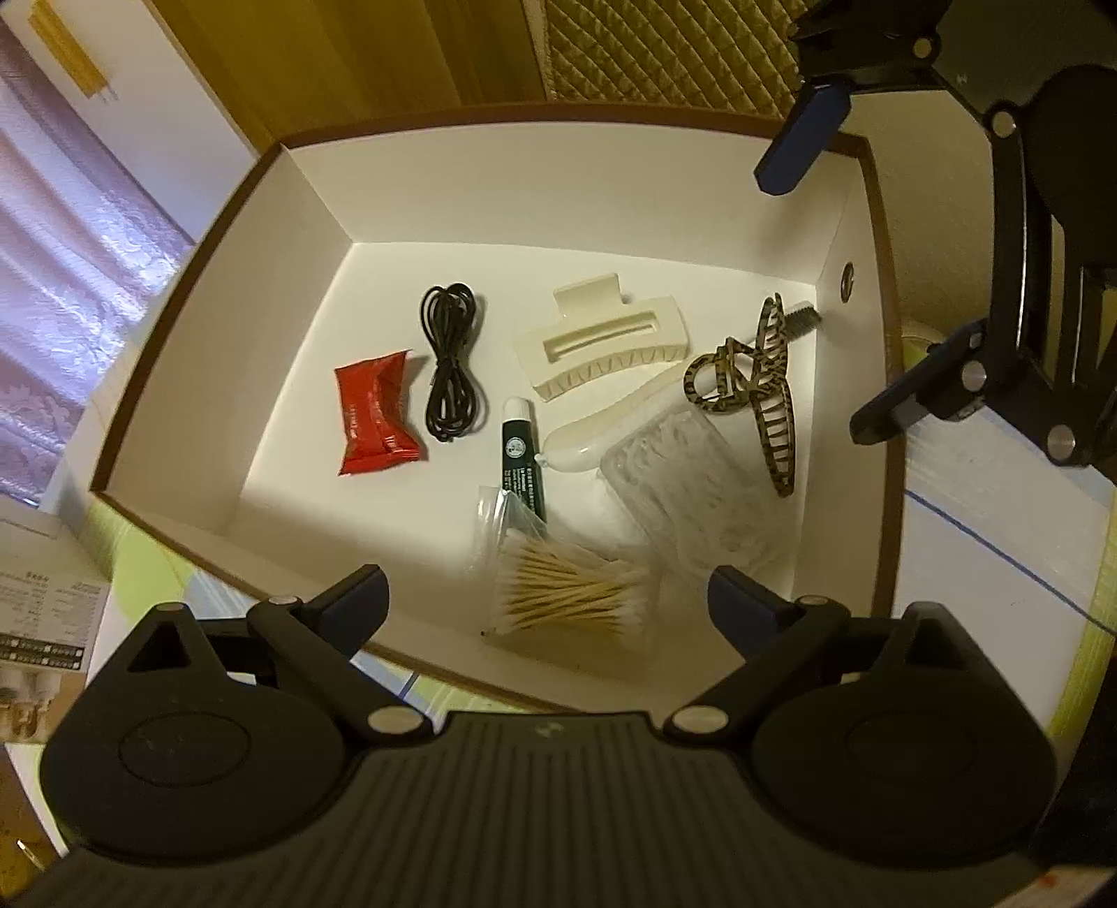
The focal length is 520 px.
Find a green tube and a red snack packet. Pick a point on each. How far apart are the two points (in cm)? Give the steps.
Green tube: at (521, 465), depth ≈ 26.4 cm
Red snack packet: at (375, 413), depth ≈ 27.6 cm
Offset across the image ≈ 8.6 cm
Depth offset = 27.6 − 26.4 = 1.2 cm
Total distance = √(offset across the image² + depth offset²) = √(8.6² + 1.2²) = 8.7 cm
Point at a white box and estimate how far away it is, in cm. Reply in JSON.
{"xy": [210, 392], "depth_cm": 26.6}
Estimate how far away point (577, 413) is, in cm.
28.1
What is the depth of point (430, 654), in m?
0.157
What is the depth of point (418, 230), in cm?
33.7
